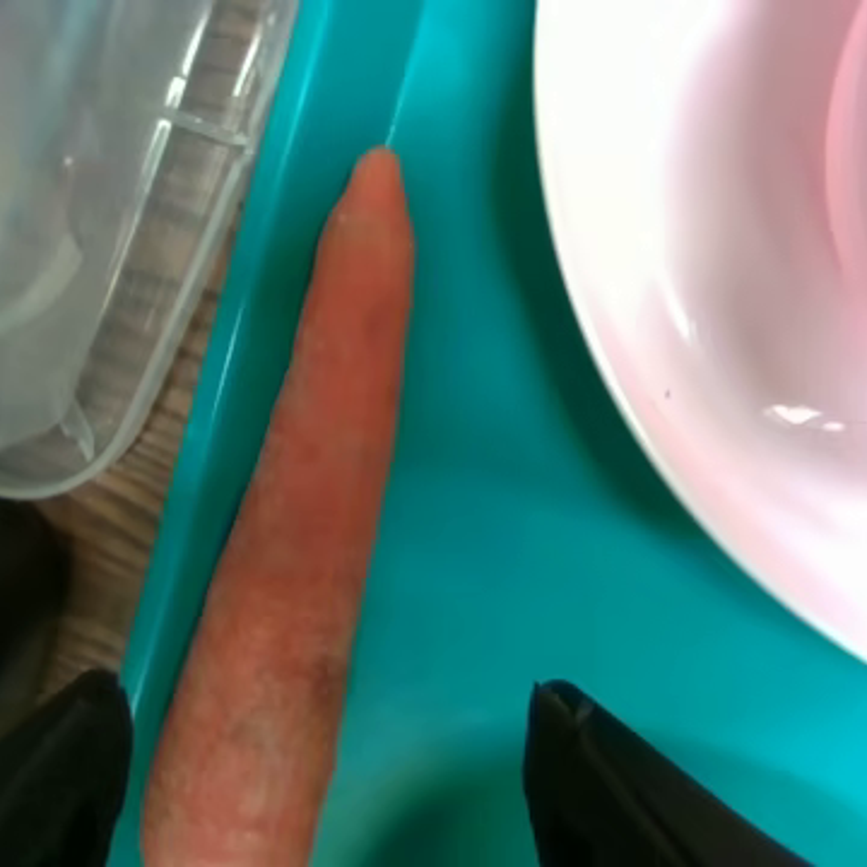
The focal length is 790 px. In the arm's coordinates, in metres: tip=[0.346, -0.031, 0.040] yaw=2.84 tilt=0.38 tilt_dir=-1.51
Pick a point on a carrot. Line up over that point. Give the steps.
Carrot: pixel (249, 735)
Going straight down, the gripper lands at: (346, 640)
Error right in the image: about -0.014 m
Error up in the image: about -0.014 m
Image right, in the arm's axes = (cos(yaw), sin(yaw)) = (cos(2.84), sin(2.84)) = (-0.955, 0.297)
Image up, in the arm's axes = (-sin(yaw), cos(yaw)) = (-0.297, -0.955)
Move = error right * image right + error up * image up = -0.014 * (-0.955, 0.297) + (-0.014) * (-0.297, -0.955) = (0.018, 0.009) m
Goal = tip + move = (0.346, -0.031) + (0.018, 0.009) = (0.364, -0.022) m
Distance to move = sqrt(0.018^2 + 0.009^2) = 0.02012 m
Lined up before moving (within 0.02 m)? 0.02012 >= 0.02, so no
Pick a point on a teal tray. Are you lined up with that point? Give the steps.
Teal tray: pixel (550, 576)
Going straight down, the gripper lands at: (346, 640)
Error right in the image: about 0.033 m
Error up in the image: about 0.006 m
Image right, in the arm's axes = (cos(yaw), sin(yaw)) = (cos(2.84), sin(2.84)) = (-0.955, 0.297)
Image up, in the arm's axes = (-sin(yaw), cos(yaw)) = (-0.297, -0.955)
Move = error right * image right + error up * image up = 0.033 * (-0.955, 0.297) + 0.006 * (-0.297, -0.955) = (-0.033, 0.004) m
Goal = tip + move = (0.346, -0.031) + (-0.033, 0.004) = (0.313, -0.027) m
Distance to move = sqrt((-0.033)^2 + 0.004^2) = 0.033 m
Lined up (within 0.02 m)? 0.033 >= 0.02, so no
